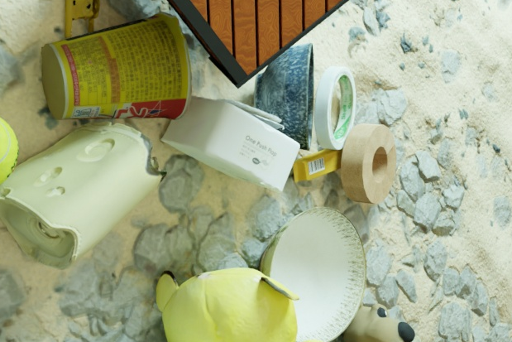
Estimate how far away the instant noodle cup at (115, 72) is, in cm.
67.9
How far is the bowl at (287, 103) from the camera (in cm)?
80.7
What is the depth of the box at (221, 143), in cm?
75.1
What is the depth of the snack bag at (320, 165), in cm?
87.7
